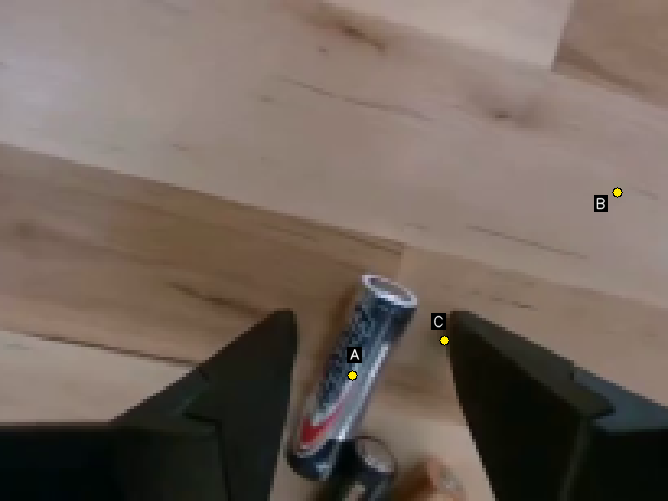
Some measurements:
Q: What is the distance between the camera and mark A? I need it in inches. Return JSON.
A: {"estimate_in": 3.9}
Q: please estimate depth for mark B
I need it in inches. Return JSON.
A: {"estimate_in": 4.0}
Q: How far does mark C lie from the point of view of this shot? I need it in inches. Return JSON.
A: {"estimate_in": 4.3}
